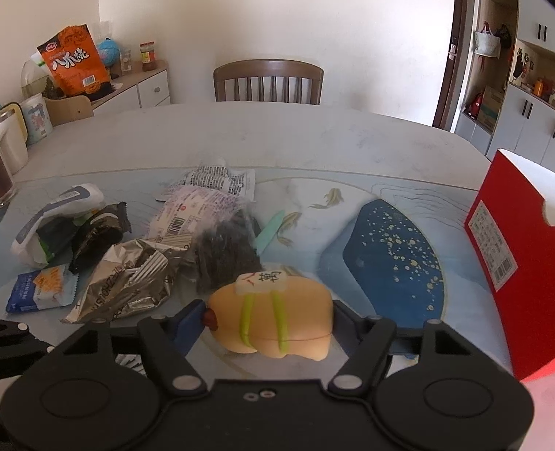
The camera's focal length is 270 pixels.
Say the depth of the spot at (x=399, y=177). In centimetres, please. approximately 34.6 centimetres
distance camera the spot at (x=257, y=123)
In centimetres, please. approximately 46.2 centimetres
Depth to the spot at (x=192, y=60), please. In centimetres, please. approximately 100.5 centimetres
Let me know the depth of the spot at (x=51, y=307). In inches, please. approximately 6.5 inches
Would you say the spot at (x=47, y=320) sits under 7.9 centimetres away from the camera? nope
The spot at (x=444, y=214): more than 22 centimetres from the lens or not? yep
